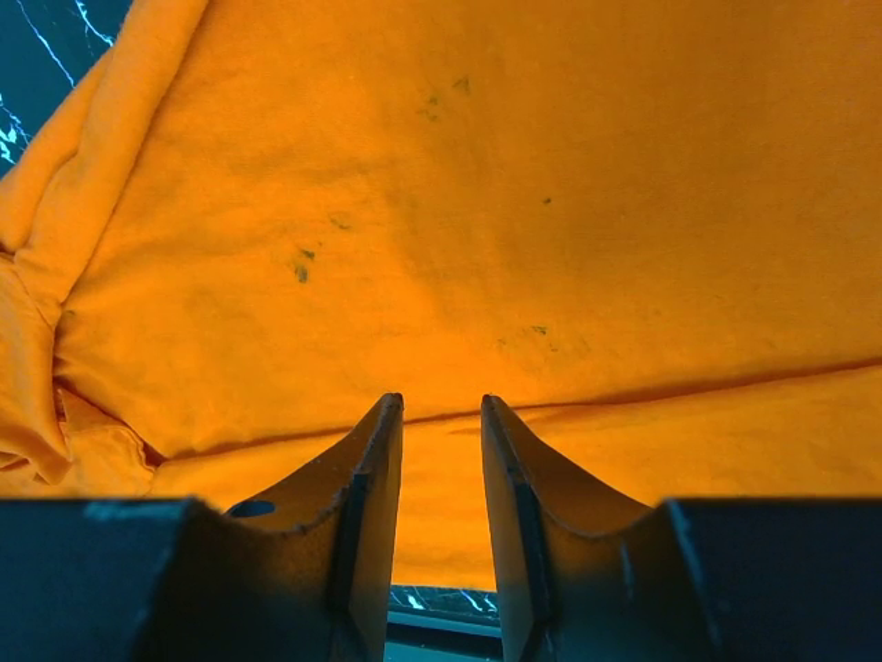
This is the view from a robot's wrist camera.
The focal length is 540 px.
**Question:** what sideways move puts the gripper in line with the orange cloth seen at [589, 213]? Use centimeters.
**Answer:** Just about 4.4 cm to the right.

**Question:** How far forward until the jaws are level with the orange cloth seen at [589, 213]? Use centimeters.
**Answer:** That'd be 5.0 cm.

